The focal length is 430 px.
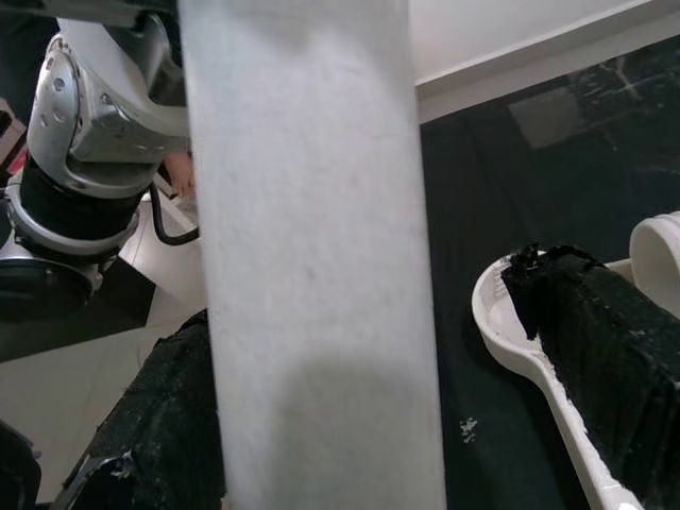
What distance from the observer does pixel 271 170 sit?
2.25 inches

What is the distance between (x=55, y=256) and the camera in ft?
0.79

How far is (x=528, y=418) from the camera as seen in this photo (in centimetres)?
31.8

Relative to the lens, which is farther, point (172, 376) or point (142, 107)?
point (142, 107)

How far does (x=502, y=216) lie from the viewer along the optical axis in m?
0.50

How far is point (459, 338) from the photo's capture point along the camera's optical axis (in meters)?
0.38

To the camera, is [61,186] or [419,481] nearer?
[419,481]

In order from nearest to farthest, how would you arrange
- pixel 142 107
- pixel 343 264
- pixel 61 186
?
pixel 343 264
pixel 142 107
pixel 61 186

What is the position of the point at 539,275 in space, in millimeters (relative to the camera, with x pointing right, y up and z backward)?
(41, -6, -91)

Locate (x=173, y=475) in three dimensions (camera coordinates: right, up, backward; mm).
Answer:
(-25, -33, -63)

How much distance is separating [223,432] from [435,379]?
3.4cm

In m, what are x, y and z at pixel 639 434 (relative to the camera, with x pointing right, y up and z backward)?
(0.044, -0.028, -0.064)

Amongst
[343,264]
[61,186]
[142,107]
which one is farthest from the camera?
[61,186]

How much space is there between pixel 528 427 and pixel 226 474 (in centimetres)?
30.6

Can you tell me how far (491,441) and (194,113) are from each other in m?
0.33

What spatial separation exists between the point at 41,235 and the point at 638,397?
262 mm

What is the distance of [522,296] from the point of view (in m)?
0.09

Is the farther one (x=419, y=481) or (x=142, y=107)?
(x=142, y=107)

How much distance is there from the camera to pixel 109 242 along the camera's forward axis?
24.7 centimetres

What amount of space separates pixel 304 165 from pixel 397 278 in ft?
0.07

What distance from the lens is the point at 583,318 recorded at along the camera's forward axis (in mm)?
77

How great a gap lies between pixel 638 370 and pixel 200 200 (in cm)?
7.2

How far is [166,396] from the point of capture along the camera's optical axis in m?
0.07
